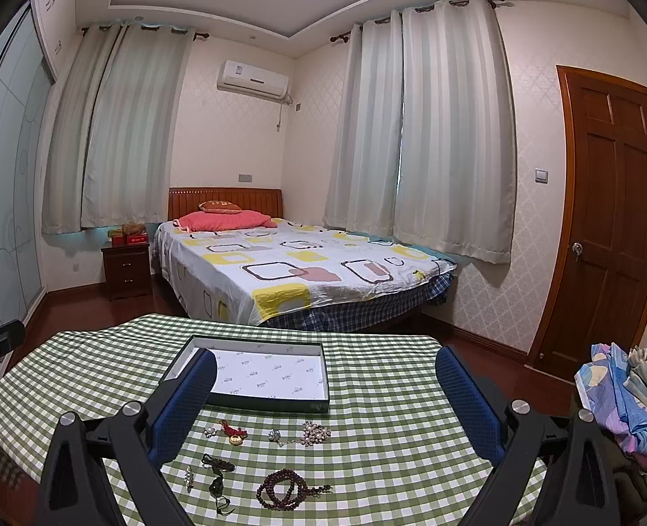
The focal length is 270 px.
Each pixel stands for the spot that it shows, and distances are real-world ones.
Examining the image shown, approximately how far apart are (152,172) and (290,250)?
1766 millimetres

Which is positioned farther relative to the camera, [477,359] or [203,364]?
[477,359]

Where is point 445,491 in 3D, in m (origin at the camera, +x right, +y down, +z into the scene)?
(0.178, 0.332, 0.260)

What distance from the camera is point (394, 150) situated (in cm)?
195.3

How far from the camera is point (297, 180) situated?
301.7cm

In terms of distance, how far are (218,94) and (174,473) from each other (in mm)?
3225

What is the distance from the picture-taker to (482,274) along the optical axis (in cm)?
160.4

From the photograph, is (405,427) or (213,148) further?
(213,148)

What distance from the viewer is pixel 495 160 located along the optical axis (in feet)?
4.469

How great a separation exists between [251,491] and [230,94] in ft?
10.910

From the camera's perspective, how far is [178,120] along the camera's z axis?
2.239m

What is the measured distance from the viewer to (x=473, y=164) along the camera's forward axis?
60.02 inches

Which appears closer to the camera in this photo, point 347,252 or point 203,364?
point 203,364

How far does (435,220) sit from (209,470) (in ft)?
6.021

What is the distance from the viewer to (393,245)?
1.983 m

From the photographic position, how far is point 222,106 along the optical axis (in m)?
2.520

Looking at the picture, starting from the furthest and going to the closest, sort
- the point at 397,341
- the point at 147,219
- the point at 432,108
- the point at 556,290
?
the point at 147,219
the point at 432,108
the point at 556,290
the point at 397,341

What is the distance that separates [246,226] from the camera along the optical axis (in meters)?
2.412

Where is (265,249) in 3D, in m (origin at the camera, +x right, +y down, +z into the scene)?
(-0.329, -0.080, 1.519)

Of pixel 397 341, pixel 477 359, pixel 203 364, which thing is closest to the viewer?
pixel 203 364

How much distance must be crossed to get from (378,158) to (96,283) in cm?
286.8

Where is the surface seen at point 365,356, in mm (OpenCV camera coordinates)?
(109, 239, 666)

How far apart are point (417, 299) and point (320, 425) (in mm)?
1226
